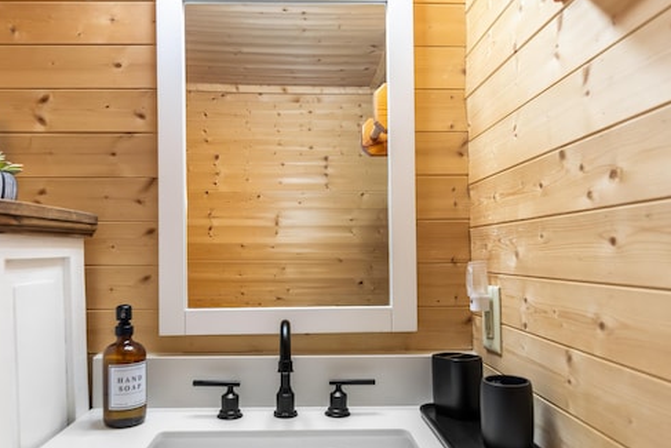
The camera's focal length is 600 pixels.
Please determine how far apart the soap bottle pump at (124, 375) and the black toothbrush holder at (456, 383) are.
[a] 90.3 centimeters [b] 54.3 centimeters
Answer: [b]
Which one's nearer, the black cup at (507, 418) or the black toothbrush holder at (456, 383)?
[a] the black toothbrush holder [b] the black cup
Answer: [b]
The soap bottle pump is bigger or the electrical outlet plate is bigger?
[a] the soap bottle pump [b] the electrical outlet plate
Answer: [a]
